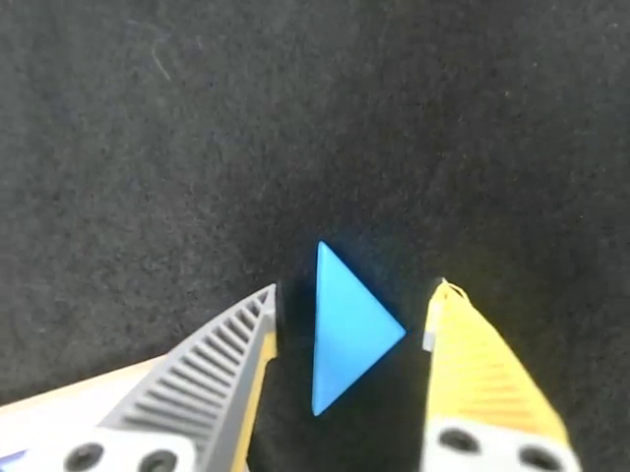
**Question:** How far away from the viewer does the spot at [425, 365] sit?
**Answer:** about 126 mm

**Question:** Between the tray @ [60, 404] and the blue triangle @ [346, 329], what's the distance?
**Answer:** about 76 mm

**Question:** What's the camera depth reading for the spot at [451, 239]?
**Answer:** about 124 mm

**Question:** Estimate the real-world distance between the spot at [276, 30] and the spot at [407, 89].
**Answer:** about 37 mm

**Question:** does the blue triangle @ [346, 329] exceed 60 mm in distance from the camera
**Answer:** yep

